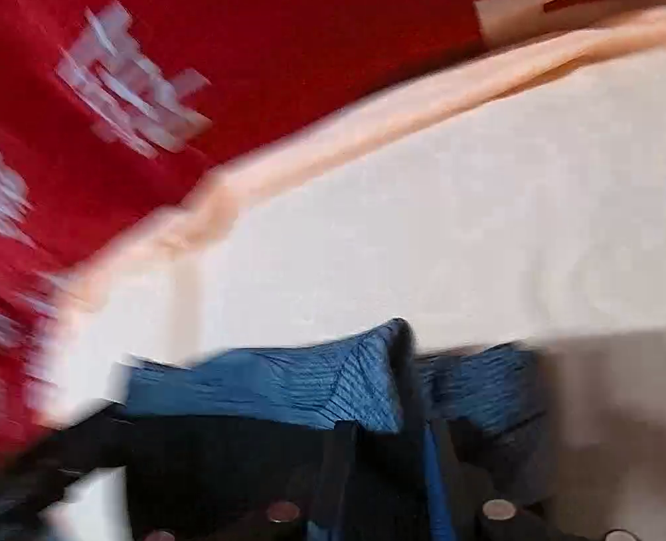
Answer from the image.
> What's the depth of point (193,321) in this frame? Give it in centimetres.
35.4
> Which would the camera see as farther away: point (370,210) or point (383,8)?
point (370,210)
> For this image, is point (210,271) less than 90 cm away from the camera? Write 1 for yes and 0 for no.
1
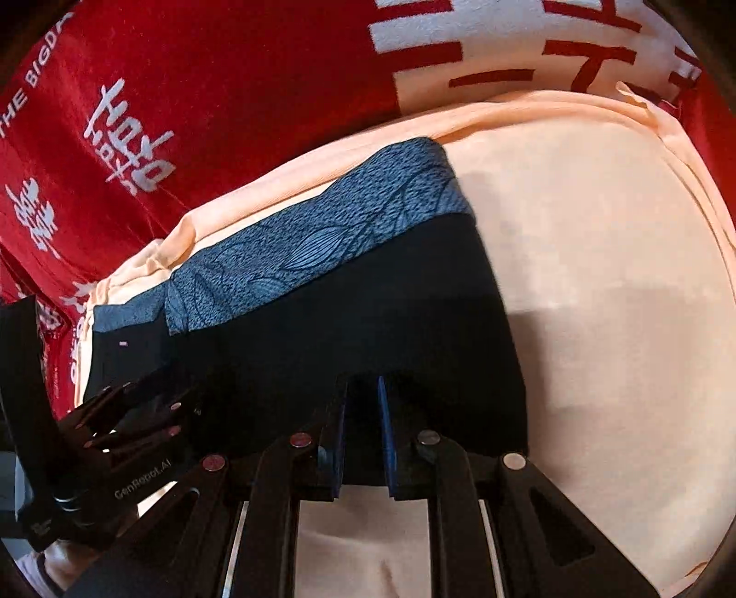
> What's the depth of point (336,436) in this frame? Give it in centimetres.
8.2
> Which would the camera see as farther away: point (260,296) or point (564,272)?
point (260,296)
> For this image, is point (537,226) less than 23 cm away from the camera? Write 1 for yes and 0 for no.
1
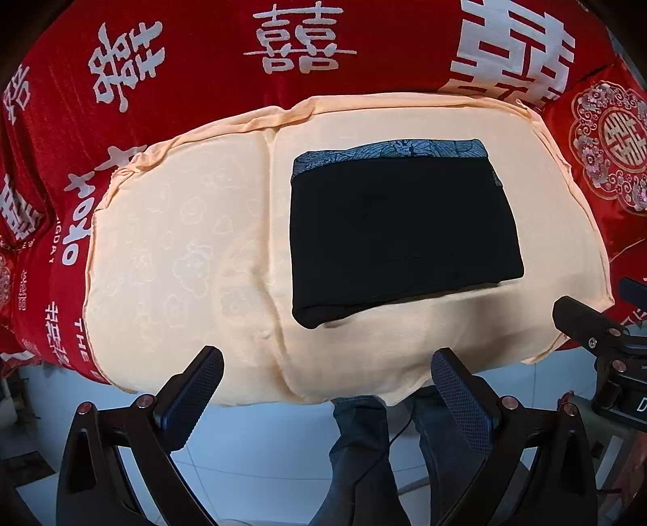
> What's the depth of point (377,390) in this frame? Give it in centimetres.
33.5
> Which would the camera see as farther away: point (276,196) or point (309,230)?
point (276,196)
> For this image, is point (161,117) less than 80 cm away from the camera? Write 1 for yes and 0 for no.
1
